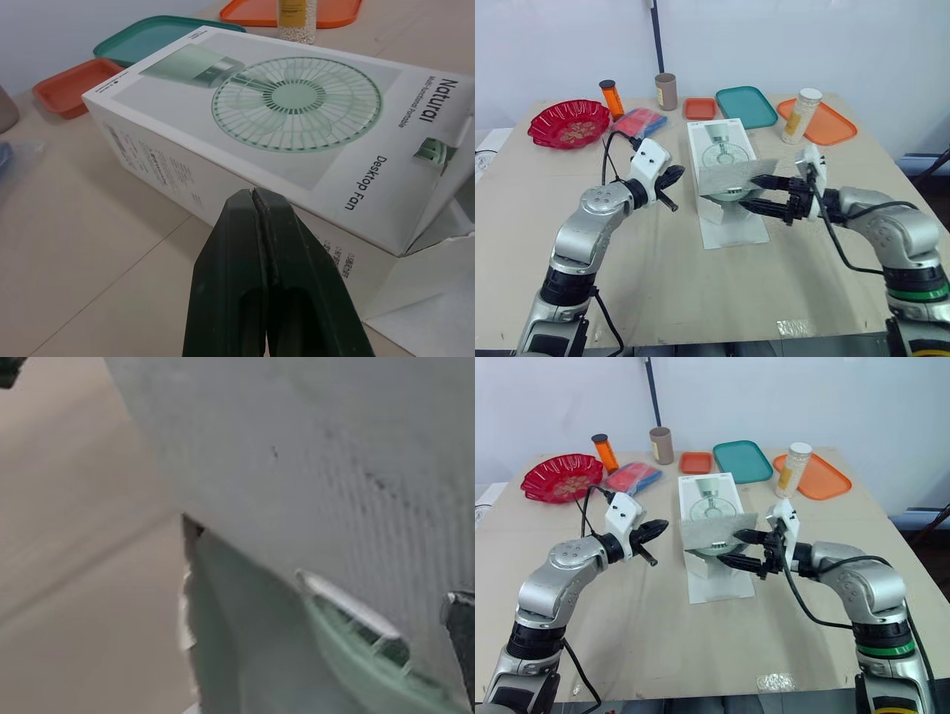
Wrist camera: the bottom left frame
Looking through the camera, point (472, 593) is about 0.10 m away.
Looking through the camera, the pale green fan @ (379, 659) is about 0.13 m away.
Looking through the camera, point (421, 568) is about 0.11 m away.
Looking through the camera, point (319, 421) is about 0.10 m away.
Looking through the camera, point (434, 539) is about 0.10 m away.
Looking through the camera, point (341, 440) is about 0.10 m away.
